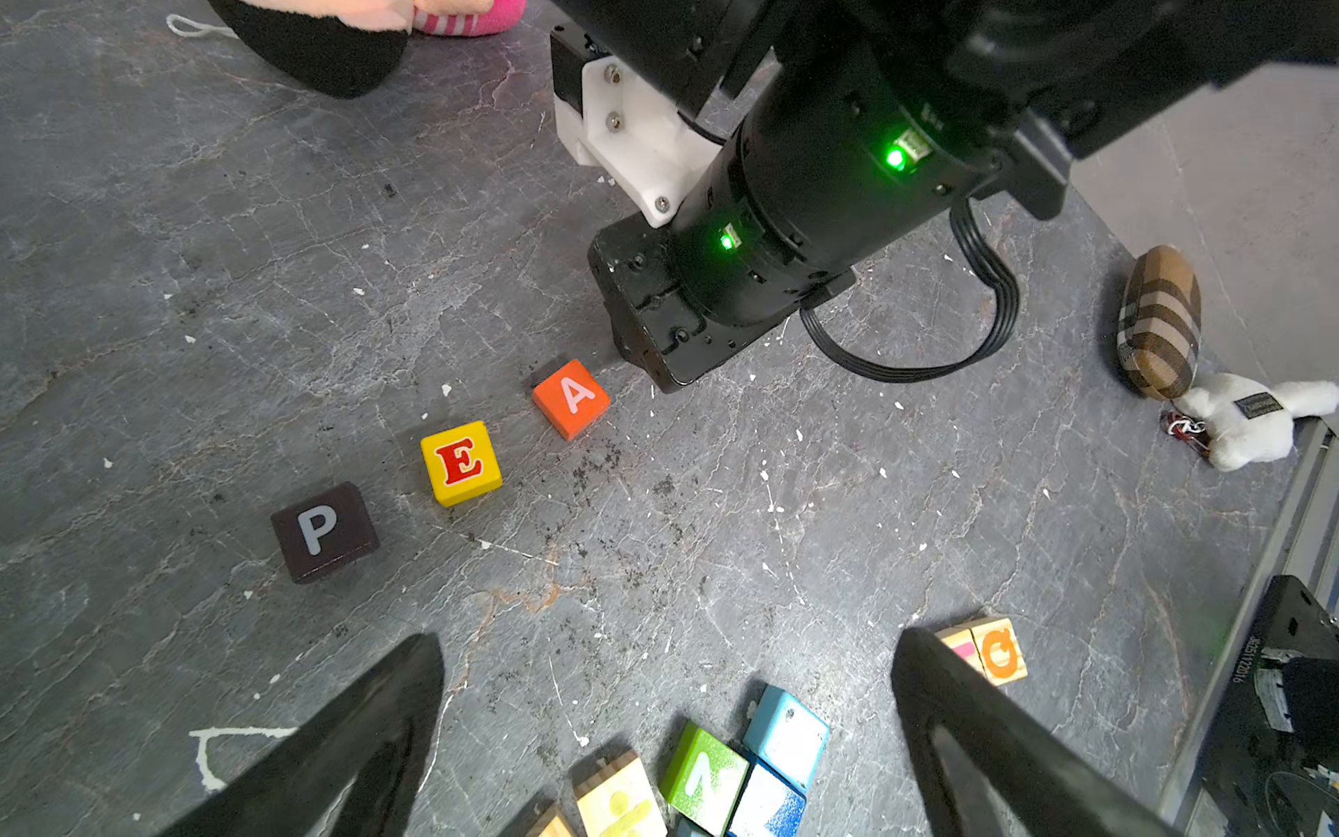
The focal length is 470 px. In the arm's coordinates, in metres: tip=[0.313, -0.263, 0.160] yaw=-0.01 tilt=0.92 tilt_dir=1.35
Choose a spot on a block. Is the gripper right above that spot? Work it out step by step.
Block: at (572, 397)
Where the gripper would land: (589, 640)
Offset right in the image ≈ -0.018 m
Offset up in the image ≈ 0.110 m
Image right, in the arm's axes = (cos(yaw), sin(yaw)) = (cos(-0.01), sin(-0.01)) = (1.000, -0.010)
Image up, in the arm's axes = (-sin(yaw), cos(yaw)) = (0.010, 1.000)
Move = offset right × image right + offset up × image up = -0.018 × (1.000, -0.010) + 0.110 × (0.010, 1.000) = (-0.017, 0.110) m
New position = tip + move = (0.313, -0.263) + (-0.017, 0.110) = (0.296, -0.153) m
Length of the move = √((-0.017)² + 0.110²) = 0.111 m
Lined up (within 0.02 m)? 0.111 ≥ 0.02, so no
